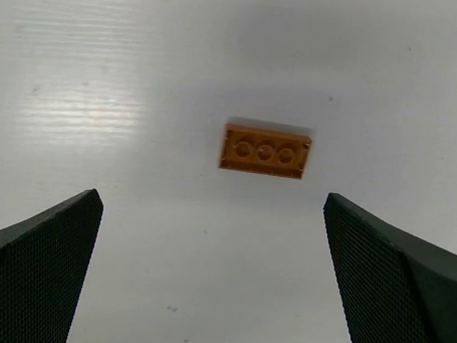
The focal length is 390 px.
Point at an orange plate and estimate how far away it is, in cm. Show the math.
Position in the image: (253, 150)
Edges: (223, 145), (305, 158)
Size in pixels = √((305 - 223)² + (158 - 145)²) = 83 px
True size ≈ 6.3 cm
Depth = focal length × true size / size in pixels = 390 × 6.3 / 83 = 29.6 cm
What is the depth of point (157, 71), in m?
0.27
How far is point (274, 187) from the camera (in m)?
0.31
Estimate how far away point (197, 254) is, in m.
0.33
